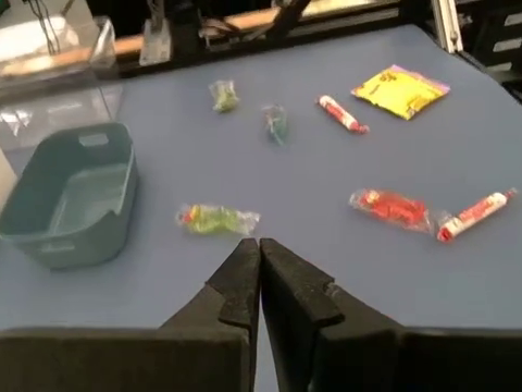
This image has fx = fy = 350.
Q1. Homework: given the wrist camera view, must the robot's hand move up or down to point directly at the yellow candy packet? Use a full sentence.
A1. In the wrist camera image, pointing straight at the yellow candy packet requires the gripper to move up.

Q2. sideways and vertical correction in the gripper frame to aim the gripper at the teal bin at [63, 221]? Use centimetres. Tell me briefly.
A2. Move the gripper 18.1cm to the left and 9.1cm down.

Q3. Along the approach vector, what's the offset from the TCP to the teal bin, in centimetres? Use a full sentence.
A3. In the pointing direction, the distance still to close between the jaws and the teal bin is 24.0cm.

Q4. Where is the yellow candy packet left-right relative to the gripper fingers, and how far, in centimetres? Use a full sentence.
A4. I need to move sideways to line up with the yellow candy packet, and the move is 19.9cm to the right.

